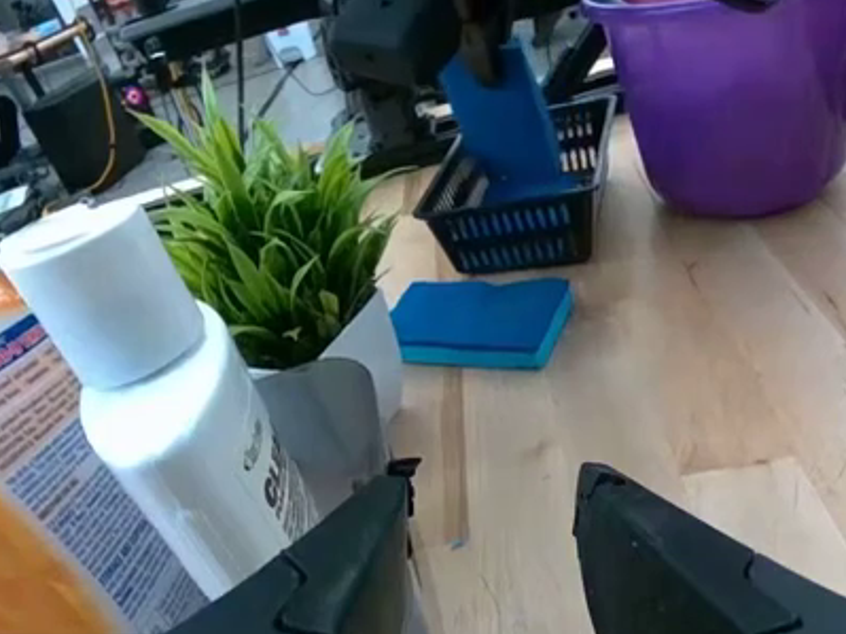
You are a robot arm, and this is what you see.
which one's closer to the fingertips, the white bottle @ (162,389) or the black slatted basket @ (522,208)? The white bottle.
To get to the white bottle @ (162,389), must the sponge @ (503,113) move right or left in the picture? Left.
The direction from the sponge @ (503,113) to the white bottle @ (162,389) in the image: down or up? Down.
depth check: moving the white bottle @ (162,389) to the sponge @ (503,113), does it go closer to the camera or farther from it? Farther.
